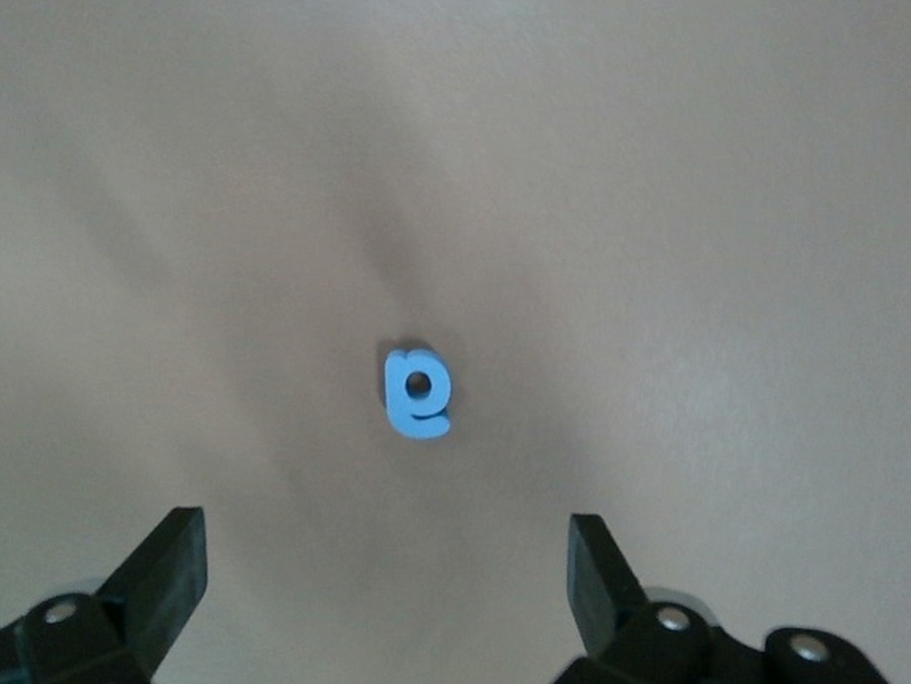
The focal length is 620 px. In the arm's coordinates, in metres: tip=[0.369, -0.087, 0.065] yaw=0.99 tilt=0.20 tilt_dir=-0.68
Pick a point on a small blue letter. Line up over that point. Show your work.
Small blue letter: at (416, 412)
Going straight down, the gripper lands at: (402, 426)
Gap right in the image ≈ 0.006 m
Gap up in the image ≈ 0.006 m
Image right, in the arm's axes = (cos(yaw), sin(yaw)) = (cos(0.99), sin(0.99)) = (0.549, 0.836)
Image up, in the arm's axes = (-sin(yaw), cos(yaw)) = (-0.836, 0.549)
Move = gap right × image right + gap up × image up = 0.006 × (0.549, 0.836) + 0.006 × (-0.836, 0.549) = (-0.002, 0.008) m
Goal = tip + move = (0.369, -0.087) + (-0.002, 0.008) = (0.367, -0.079) m
Distance to move = √((-0.002)² + 0.008²) = 0.008 m
Already lined up (within 0.02 m)? 0.008 < 0.02, so yes
